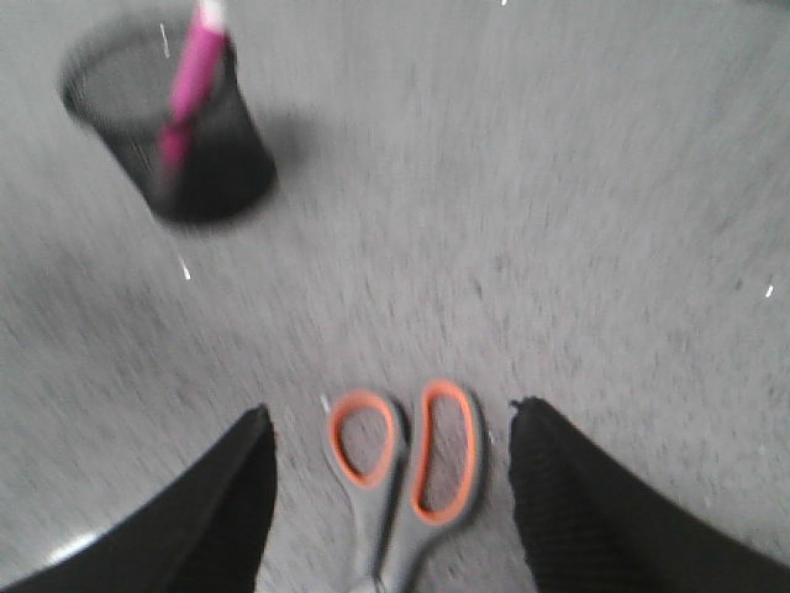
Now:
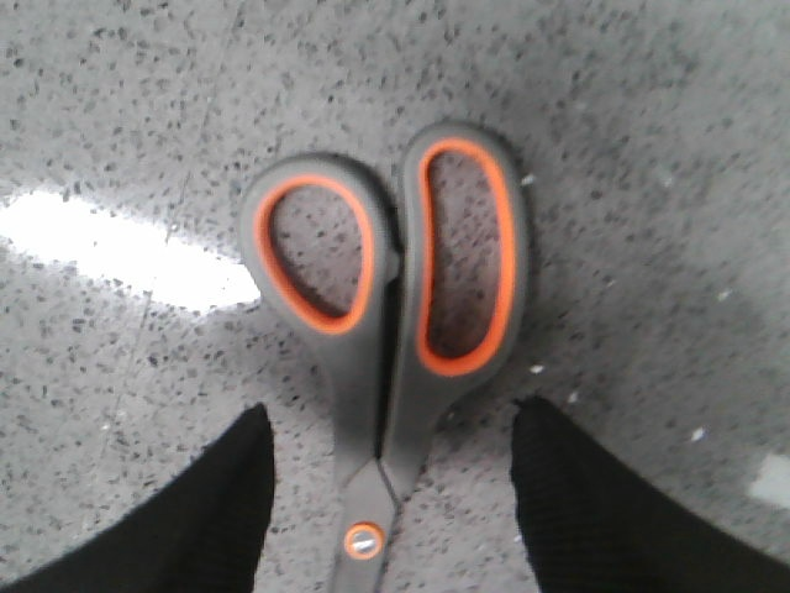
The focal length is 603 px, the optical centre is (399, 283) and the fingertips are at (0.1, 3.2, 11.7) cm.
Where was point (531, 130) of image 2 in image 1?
[489, 388]
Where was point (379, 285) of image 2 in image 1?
[393, 459]
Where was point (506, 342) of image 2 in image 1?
[468, 504]
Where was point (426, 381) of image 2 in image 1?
[416, 525]
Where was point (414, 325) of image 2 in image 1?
[411, 487]
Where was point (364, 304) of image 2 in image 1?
[383, 468]
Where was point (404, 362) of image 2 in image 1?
[402, 511]
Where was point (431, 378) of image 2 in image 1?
[419, 523]
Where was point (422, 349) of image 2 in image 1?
[415, 502]
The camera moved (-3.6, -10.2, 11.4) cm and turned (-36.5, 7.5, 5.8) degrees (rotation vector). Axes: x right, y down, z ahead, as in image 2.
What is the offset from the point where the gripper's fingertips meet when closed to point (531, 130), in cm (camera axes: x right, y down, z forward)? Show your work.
In image 1: (489, 388)
Lens distortion: small
With the camera's turn undone = (489, 388) rotated by (36.5, -7.5, -5.8) degrees = (402, -25)
Disparity in y = -25 - 130 = -155 px
Pixels from centre = -25 - 283 = -308 px
Depth = (focal length * move down - pixels from centre * move ahead) / disparity = (603 * (-10.2) - (-308) * 11.4) / (-155) = (-6150.6 - (-3511.2)) / (-155) = -2639.4 / (-155) = 17.0 cm
Right of the camera = (x - centre x) * depth / focal length = (531 - 399) * 17.0 / 603 = 3.7 cm
Down from the camera = (y - centre y) * depth / focal length = (130 - 283) * 17.0 / 603 = -4.3 cm
From the fingertips = (right, down, depth) - fingertips = (3.7, -4.3, 17.0) - (0.1, 3.2, 11.7) = (3.6, -7.5, 5.3) cm
Between the fingers? no
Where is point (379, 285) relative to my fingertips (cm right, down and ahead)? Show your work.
In image 1: (393, 459)
Lens distortion: small
With the camera's turn undone = (393, 459) rotated by (36.5, -7.5, -5.8) degrees = (308, 65)
Disparity in y = 65 - 285 = -220 px
Pixels from centre = 65 - 283 = -218 px
Depth = (focal length * move down - pixels from centre * move ahead) / disparity = (603 * (-10.2) - (-218) * 11.4) / (-220) = (-6150.6 - (-2485.2)) / (-220) = -3665.4 / (-220) = 16.7 cm
Right of the camera = (x - centre x) * depth / focal length = (379 - 399) * 16.7 / 603 = -0.6 cm
Down from the camera = (y - centre y) * depth / focal length = (285 - 283) * 16.7 / 603 = 0.1 cm
From the fingertips = (right, down, depth) - fingertips = (-0.6, 0.1, 16.7) - (0.1, 3.2, 11.7) = (-0.7, -3.1, 5.0) cm
Between the fingers? no
